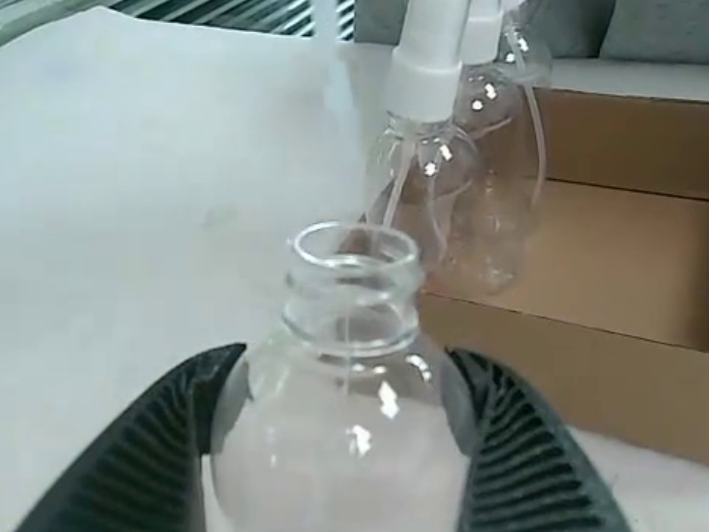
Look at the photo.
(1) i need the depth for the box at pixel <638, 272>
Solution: The depth is 29.5 cm.
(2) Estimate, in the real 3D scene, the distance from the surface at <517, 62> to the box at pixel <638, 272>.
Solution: About 10.6 cm, straight-line.
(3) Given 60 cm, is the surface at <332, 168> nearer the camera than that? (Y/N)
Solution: Y
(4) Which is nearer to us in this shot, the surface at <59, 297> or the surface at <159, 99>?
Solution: The nearer one is the surface at <59, 297>.
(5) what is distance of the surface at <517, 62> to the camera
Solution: Somewhere near 26.0 cm.
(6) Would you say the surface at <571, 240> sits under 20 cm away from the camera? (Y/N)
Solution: N
